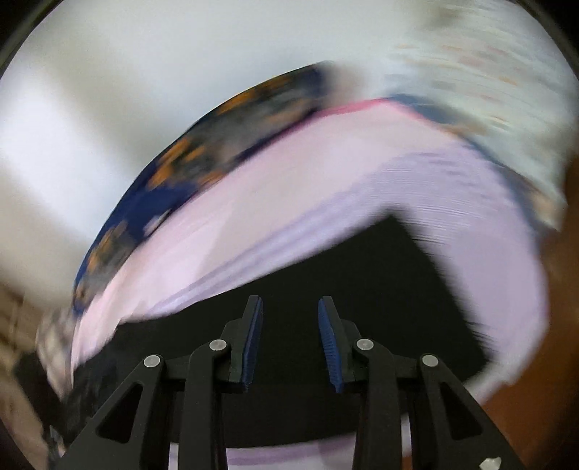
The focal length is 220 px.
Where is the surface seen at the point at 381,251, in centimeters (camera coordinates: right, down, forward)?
(9.2, 0.7, 20.8)

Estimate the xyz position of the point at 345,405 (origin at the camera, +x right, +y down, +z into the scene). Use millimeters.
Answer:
(46, 129, 143)

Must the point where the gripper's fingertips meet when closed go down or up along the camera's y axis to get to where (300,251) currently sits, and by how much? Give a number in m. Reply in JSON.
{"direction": "up", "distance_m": 0.029}

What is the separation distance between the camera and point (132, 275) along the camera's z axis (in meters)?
0.444

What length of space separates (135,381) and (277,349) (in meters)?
0.163

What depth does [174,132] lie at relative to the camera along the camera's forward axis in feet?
1.509

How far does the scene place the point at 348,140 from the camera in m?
0.344

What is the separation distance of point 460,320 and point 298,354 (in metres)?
0.147

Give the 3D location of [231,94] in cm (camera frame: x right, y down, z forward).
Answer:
(-13.8, -36.6, 44.2)

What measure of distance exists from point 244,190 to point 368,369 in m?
0.375

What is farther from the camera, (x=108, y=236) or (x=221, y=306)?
(x=108, y=236)

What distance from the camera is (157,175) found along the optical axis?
408 millimetres

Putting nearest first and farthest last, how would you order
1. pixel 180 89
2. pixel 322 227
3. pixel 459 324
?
pixel 459 324
pixel 322 227
pixel 180 89

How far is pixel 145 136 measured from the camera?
0.439 m

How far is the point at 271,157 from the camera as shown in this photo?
0.416 m

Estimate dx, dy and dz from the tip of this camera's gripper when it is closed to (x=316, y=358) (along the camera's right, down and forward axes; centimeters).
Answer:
(2.4, 6.3, 4.9)

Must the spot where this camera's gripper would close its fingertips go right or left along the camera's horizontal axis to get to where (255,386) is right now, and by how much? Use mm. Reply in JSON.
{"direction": "left", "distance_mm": 33}

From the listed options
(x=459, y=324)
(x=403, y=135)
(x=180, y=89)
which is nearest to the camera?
(x=459, y=324)

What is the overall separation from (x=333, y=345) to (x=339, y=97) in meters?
0.625

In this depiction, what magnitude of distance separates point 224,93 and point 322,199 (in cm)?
39.5

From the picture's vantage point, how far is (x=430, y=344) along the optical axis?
0.139m

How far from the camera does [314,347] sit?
0.185m

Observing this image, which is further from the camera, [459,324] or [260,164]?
[260,164]

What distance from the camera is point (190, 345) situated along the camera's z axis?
247mm

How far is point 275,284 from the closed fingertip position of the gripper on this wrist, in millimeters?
119

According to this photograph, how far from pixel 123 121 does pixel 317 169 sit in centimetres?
50.8

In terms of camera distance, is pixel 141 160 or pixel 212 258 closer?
pixel 212 258
